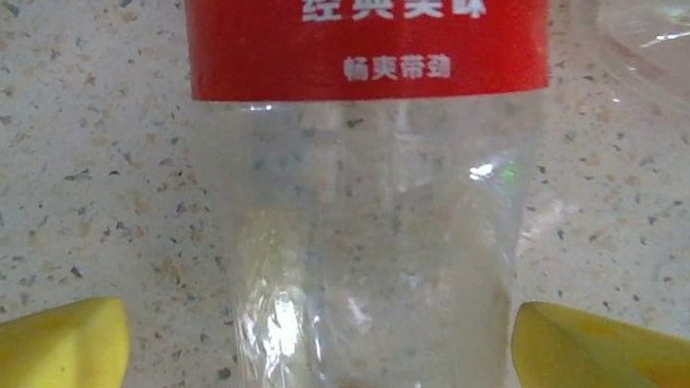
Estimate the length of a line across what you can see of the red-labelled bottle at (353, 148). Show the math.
True span ≈ 8.7 cm
Edge pixels: (196, 148), (535, 148)
Apparent span = 535 - 196 = 339 px
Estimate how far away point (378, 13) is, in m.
0.058
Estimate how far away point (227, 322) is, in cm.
13.1
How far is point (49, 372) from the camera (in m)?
0.069
